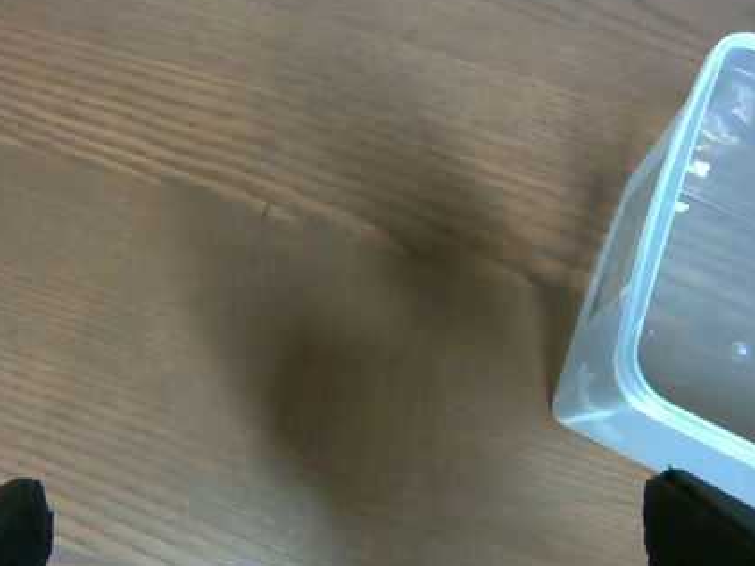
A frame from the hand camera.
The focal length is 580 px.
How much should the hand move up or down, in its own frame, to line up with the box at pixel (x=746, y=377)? Down by 9.8 cm
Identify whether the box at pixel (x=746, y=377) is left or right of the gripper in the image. Right
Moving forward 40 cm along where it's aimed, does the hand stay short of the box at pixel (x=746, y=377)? No
